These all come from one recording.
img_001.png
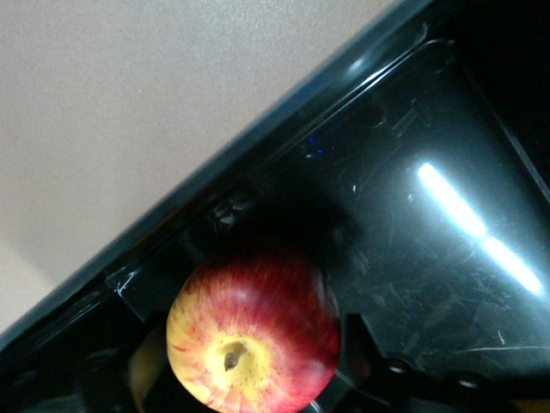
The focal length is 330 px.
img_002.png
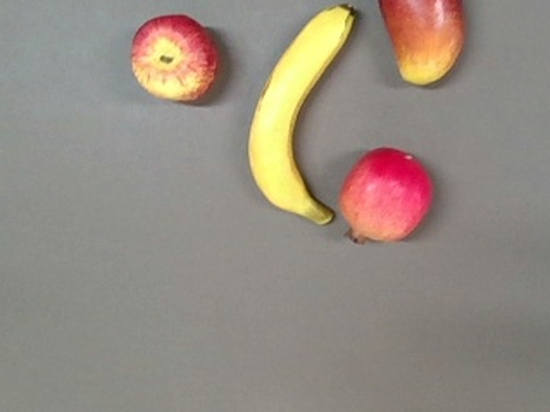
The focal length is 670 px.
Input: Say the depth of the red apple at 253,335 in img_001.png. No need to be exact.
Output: approximately 117 millimeters
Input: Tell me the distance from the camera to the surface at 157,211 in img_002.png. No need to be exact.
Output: approximately 646 millimeters
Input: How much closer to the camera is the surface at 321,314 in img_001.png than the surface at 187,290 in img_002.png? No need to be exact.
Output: 524 millimeters
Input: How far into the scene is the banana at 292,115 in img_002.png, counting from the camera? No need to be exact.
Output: approximately 582 millimeters
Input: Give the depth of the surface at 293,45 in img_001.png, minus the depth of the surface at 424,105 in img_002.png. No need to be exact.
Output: -443 millimeters
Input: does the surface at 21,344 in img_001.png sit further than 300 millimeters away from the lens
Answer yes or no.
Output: no
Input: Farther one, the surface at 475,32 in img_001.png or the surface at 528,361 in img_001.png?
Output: the surface at 528,361 in img_001.png
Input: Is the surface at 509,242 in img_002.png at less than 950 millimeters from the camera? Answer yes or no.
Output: yes
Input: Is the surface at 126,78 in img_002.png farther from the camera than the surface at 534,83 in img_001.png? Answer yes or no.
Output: yes
